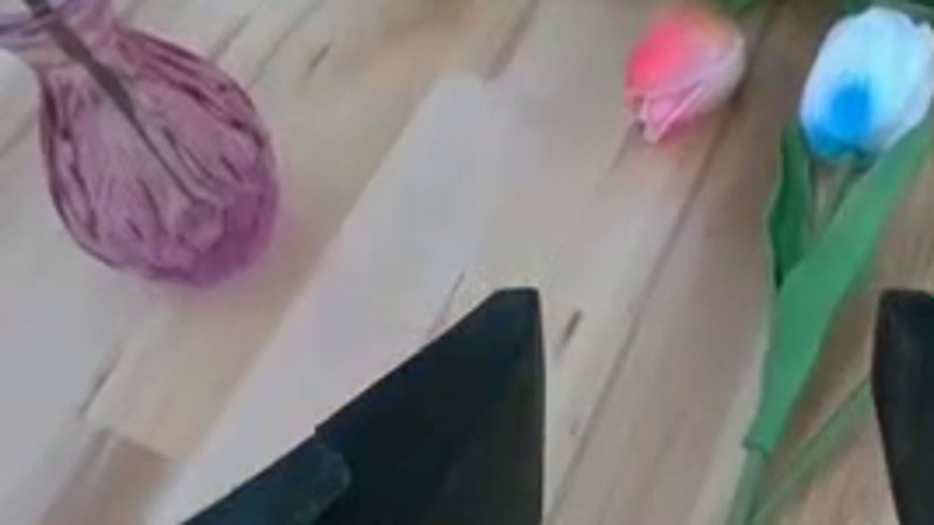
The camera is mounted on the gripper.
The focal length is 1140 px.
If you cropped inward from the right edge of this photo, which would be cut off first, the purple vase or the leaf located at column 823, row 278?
the leaf
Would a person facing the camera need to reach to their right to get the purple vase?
yes
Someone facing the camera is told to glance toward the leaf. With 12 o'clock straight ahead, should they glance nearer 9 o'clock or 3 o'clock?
9 o'clock
